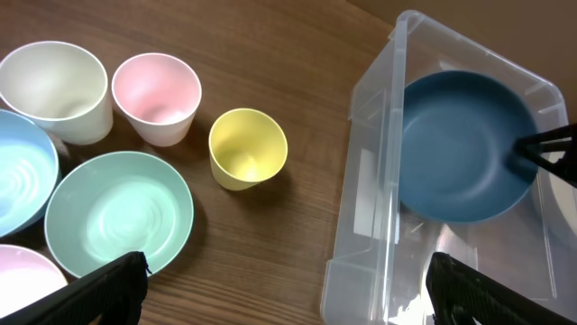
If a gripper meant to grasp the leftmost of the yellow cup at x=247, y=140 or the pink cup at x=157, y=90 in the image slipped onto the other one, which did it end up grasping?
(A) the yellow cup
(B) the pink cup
(A) the yellow cup
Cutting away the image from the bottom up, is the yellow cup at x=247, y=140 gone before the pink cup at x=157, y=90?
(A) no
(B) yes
(B) yes
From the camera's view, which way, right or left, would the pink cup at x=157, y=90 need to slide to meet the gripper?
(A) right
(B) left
(A) right
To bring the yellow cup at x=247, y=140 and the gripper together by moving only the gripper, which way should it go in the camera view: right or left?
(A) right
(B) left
(B) left
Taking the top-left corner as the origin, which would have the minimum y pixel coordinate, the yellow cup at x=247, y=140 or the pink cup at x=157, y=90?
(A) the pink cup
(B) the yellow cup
(A) the pink cup
